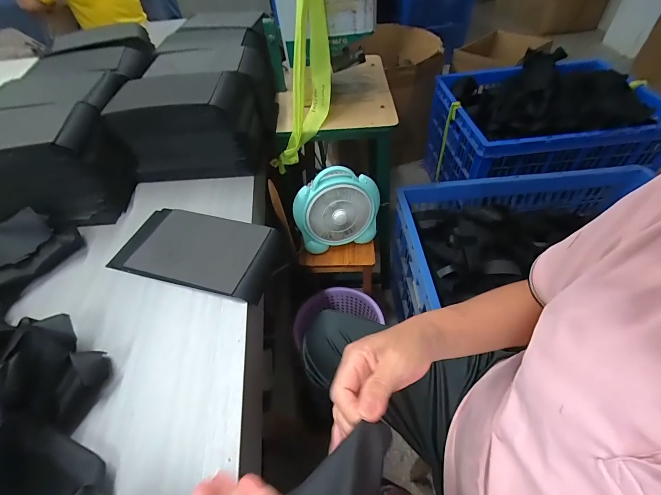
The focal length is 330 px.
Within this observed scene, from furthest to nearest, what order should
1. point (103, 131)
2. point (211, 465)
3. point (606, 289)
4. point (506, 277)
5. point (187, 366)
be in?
point (506, 277) > point (103, 131) > point (187, 366) > point (211, 465) > point (606, 289)

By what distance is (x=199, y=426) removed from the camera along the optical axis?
0.423 metres

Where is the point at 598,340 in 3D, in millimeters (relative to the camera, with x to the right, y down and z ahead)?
(194, 68, 239)

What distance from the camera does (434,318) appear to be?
0.365 m

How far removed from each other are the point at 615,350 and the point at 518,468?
14.8 cm

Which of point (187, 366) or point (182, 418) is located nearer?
point (182, 418)

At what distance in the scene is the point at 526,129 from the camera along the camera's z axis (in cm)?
124.1

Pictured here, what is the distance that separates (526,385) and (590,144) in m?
1.328

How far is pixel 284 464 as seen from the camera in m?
0.755

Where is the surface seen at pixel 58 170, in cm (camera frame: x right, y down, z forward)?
(-48.1, -13.7, 58.3)

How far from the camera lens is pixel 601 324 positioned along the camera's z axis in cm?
24.0

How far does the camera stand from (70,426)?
400 millimetres

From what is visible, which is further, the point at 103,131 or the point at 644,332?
the point at 103,131

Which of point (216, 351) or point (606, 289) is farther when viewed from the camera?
point (216, 351)

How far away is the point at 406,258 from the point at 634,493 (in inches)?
35.79

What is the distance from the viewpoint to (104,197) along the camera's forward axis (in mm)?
651

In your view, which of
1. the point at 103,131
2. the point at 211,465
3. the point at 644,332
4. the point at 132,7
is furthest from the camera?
the point at 132,7

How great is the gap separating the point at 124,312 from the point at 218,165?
13.48 inches

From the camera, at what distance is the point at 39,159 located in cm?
56.1

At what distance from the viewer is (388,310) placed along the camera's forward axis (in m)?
1.319

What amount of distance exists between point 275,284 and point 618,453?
870 millimetres

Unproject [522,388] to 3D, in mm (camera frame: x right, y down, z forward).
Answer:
(181, 133, 312)

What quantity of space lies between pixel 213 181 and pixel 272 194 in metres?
0.134
